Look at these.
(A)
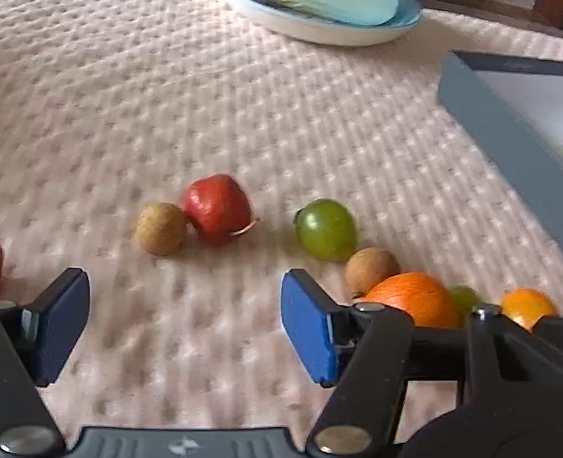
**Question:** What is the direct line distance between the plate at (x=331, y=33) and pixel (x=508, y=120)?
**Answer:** 169 mm

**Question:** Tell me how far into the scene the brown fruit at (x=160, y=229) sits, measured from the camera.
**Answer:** 229 mm

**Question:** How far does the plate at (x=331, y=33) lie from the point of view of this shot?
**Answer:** 419 mm

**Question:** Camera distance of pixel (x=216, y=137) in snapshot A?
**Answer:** 317 mm

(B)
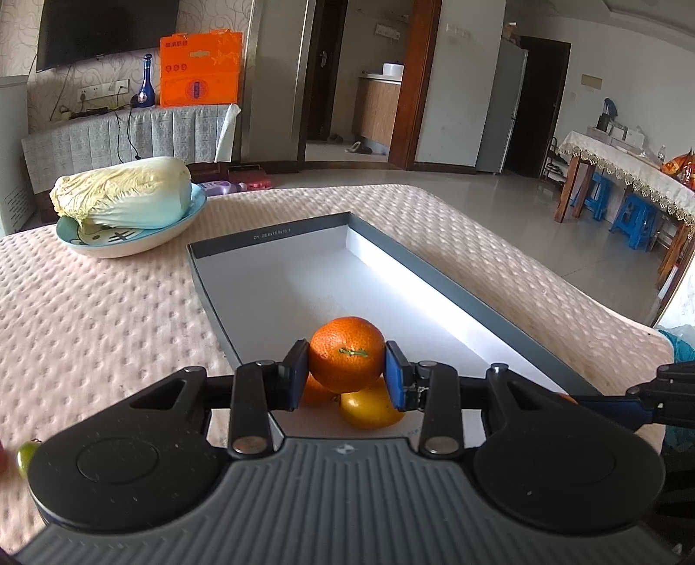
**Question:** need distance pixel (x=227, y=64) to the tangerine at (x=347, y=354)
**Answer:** 1633 mm

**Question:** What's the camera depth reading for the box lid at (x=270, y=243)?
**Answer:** 302 mm

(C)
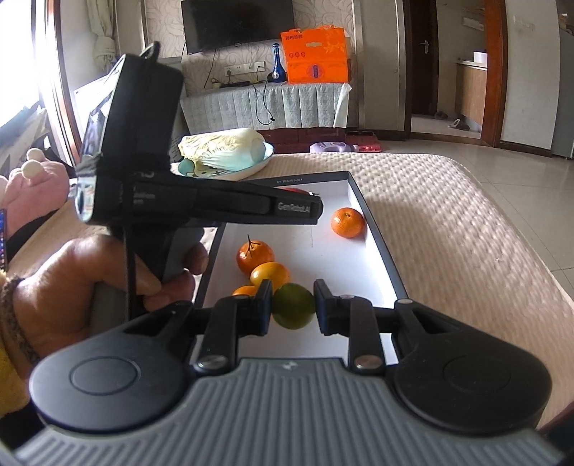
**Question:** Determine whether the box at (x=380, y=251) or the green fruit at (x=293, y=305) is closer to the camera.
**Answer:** the green fruit

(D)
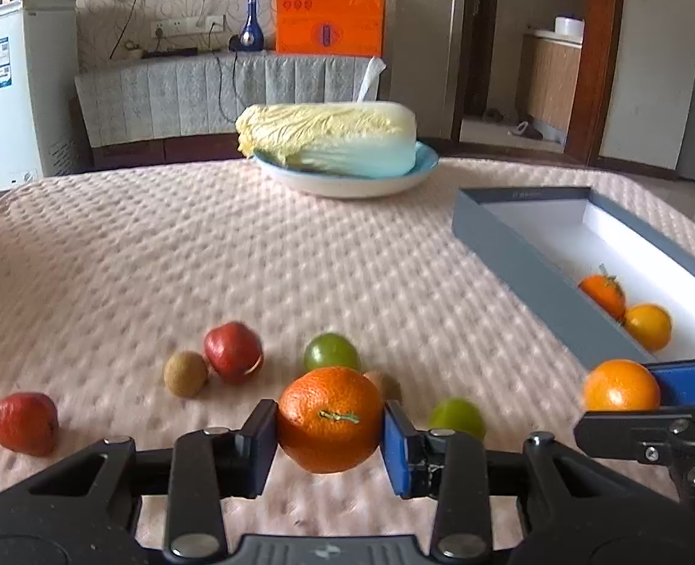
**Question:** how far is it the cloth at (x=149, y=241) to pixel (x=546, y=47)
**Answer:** 3504 mm

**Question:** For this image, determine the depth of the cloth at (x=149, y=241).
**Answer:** 357 mm

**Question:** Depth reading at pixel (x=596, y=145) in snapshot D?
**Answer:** 2441 mm

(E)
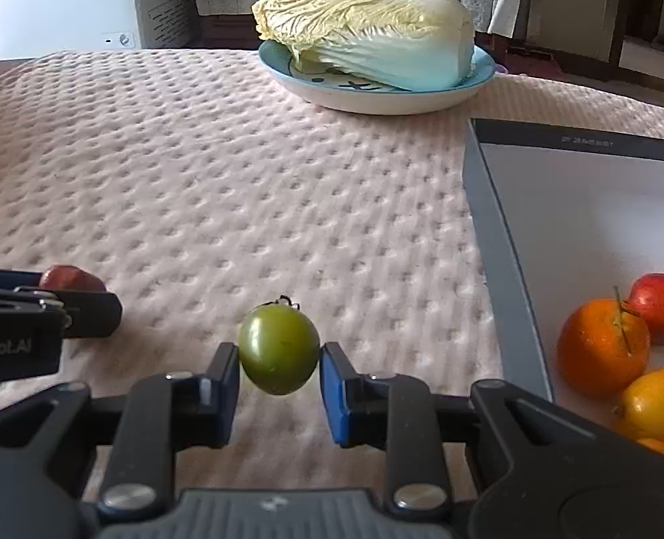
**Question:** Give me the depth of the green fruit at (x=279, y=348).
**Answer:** 135 mm

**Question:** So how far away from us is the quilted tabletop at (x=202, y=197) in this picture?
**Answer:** 284 mm

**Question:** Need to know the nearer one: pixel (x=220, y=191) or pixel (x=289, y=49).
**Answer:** pixel (x=220, y=191)

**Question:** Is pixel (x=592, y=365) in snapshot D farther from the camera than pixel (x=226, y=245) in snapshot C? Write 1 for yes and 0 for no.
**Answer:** 0

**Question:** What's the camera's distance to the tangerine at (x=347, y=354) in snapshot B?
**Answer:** 136 mm

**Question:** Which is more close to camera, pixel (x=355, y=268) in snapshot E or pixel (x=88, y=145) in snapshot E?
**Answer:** pixel (x=355, y=268) in snapshot E

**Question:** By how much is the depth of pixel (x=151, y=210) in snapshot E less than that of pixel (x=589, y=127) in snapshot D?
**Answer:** 2137 mm

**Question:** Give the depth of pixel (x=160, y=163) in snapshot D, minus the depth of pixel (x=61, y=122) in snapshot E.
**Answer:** 1369 mm

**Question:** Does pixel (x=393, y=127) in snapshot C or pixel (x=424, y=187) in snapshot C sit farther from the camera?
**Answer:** pixel (x=393, y=127) in snapshot C

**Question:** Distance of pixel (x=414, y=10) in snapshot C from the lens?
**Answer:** 2221 mm

